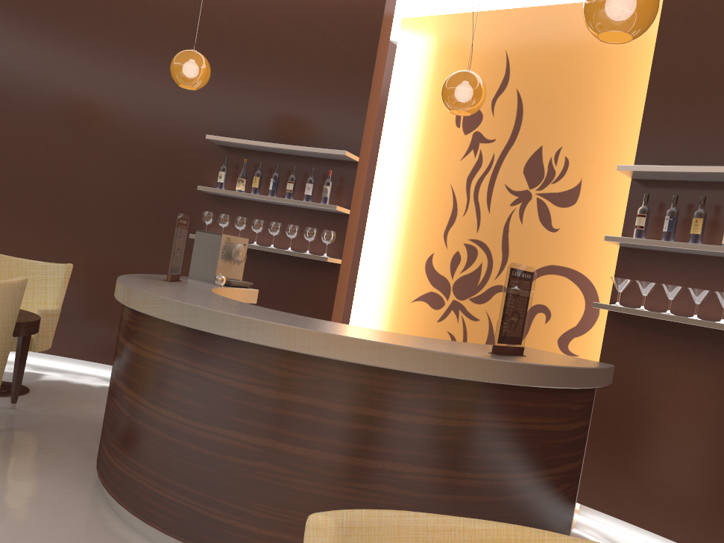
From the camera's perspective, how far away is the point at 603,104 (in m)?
5.20

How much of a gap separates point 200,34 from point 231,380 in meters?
4.25

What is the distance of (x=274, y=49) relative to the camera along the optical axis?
586 centimetres

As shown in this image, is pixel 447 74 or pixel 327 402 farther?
pixel 447 74

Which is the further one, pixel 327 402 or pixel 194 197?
pixel 194 197

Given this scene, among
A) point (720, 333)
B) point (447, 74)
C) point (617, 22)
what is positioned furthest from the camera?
point (447, 74)

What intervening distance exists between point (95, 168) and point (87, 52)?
105 centimetres

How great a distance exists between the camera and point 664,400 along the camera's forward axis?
4002 mm

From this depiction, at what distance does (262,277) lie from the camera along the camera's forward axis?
581 centimetres

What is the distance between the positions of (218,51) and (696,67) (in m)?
3.92

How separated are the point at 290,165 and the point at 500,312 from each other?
331 centimetres

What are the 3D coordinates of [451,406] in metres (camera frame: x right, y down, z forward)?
(0.37, 0.56, 2.72)

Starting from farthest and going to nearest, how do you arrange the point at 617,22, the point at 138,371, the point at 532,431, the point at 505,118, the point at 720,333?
the point at 505,118
the point at 720,333
the point at 138,371
the point at 532,431
the point at 617,22

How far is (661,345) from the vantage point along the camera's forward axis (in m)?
4.05

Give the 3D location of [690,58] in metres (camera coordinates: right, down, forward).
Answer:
(2.05, -1.33, 4.14)

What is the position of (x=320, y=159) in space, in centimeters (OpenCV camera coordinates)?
(-36, -96, 568)

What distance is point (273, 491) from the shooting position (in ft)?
8.86

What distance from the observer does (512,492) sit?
2884mm

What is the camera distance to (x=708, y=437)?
3.80 metres

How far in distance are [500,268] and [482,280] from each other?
20 centimetres

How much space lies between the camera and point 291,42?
5822 millimetres

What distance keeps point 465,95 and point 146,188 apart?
3.20 m
